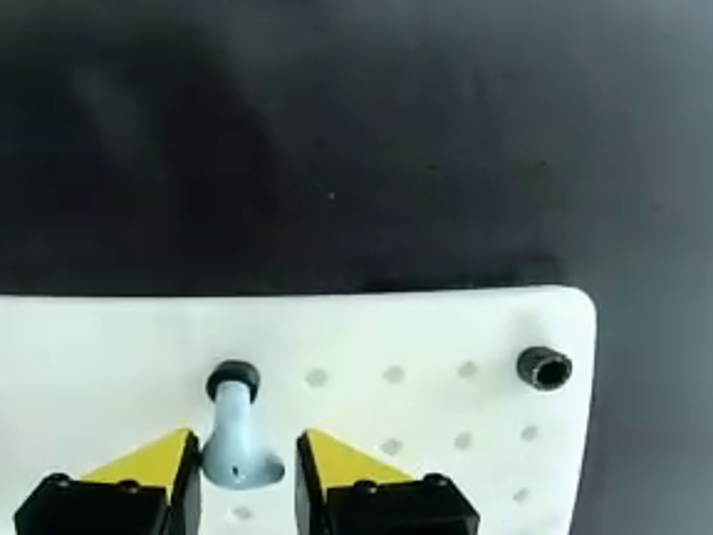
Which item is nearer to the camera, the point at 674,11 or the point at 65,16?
the point at 65,16

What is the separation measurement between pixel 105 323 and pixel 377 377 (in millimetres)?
72

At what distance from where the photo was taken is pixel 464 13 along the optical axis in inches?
5.50

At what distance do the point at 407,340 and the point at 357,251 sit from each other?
0.027 metres

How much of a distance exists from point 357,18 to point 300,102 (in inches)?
1.20

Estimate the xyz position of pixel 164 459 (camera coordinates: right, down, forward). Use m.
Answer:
(-0.035, 0.037, 0.090)

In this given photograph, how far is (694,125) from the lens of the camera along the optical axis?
149 mm

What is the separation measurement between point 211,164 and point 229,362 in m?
0.052

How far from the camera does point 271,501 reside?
5.18 inches

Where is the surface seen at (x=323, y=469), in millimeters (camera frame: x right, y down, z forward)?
(-5, 39, 95)

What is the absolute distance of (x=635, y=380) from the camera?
0.148 metres

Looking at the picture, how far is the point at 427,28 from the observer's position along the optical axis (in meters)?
0.139

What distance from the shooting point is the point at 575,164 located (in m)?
0.144

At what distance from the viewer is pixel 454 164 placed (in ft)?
0.460

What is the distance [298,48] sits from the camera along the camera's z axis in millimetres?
135
